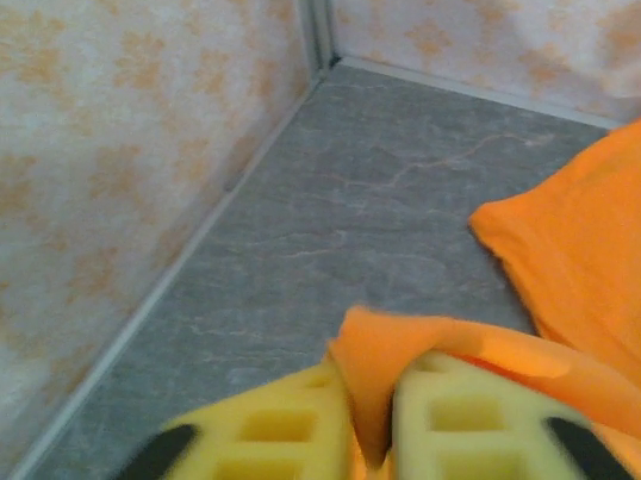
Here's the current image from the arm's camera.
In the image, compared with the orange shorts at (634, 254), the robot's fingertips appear lower.
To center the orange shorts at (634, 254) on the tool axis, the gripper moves 9.3in right and 6.2in down.
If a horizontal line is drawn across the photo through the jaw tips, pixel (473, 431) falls below it.
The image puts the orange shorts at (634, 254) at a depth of 16.5in.
